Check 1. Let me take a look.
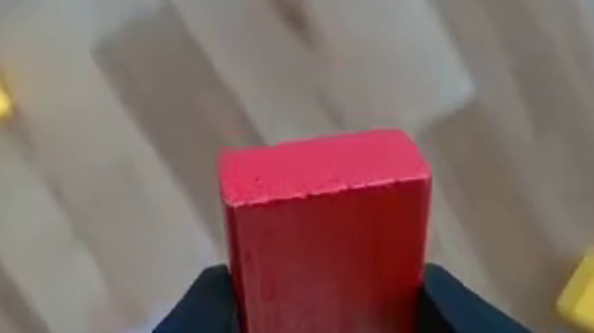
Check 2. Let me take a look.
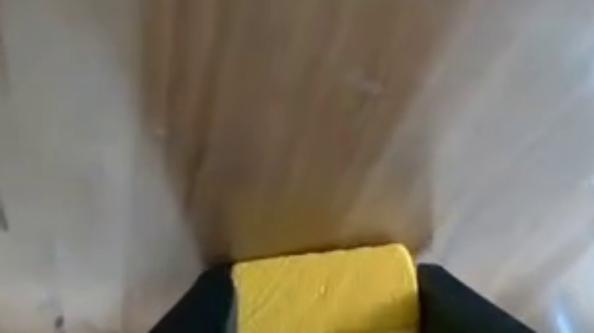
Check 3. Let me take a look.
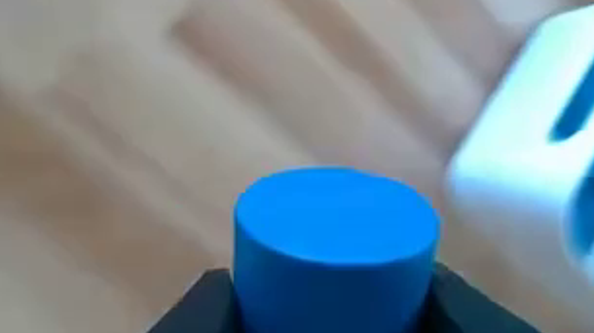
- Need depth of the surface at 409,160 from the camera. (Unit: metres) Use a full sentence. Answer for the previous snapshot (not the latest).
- The surface at 409,160 has a depth from the camera of 0.079 m.
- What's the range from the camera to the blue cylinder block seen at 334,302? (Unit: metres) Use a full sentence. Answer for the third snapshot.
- The distance from the camera to the blue cylinder block seen at 334,302 comes out to 0.081 m.
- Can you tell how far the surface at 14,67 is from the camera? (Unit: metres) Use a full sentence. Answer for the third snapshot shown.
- The distance between the lens and the surface at 14,67 is 0.226 m.
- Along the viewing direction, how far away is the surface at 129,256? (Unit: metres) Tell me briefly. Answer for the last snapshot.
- The depth at the surface at 129,256 is 0.254 m.
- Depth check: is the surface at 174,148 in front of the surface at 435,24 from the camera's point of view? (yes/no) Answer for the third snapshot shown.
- yes
